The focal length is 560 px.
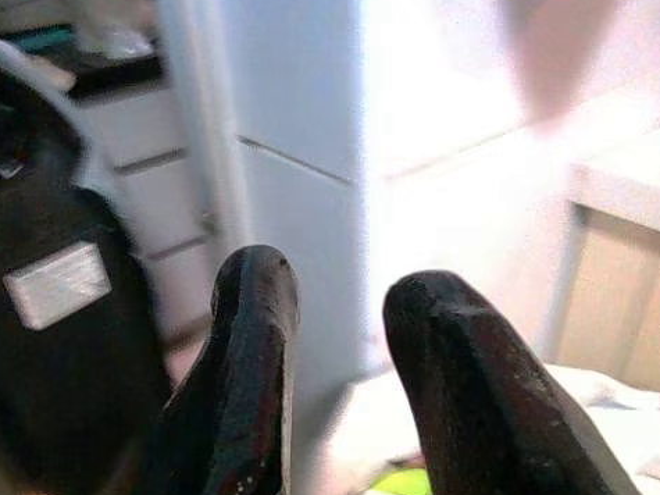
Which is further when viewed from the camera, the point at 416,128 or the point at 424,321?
the point at 416,128

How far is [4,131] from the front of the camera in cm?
45.7

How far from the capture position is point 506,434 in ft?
0.20

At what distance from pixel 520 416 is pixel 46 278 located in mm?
418

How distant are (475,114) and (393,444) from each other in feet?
0.65

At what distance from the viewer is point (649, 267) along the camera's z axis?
43.4cm

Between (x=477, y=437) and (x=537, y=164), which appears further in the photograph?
(x=537, y=164)

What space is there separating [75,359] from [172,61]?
0.828 ft

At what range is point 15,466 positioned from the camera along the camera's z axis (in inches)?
18.04

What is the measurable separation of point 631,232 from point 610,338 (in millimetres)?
100

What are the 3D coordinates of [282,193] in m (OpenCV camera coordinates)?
(-0.031, -0.035, 0.365)

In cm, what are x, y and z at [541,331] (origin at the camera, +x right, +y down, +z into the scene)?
(17.9, 7.2, 48.5)

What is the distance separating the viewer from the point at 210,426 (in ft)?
0.19

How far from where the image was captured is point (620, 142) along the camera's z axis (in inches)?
17.01

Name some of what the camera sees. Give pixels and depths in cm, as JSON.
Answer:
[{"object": "pale clothes", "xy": [637, 448], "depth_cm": 33.2}]

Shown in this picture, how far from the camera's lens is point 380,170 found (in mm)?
295

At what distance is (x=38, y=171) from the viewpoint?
15.53 inches

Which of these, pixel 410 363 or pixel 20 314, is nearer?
pixel 410 363
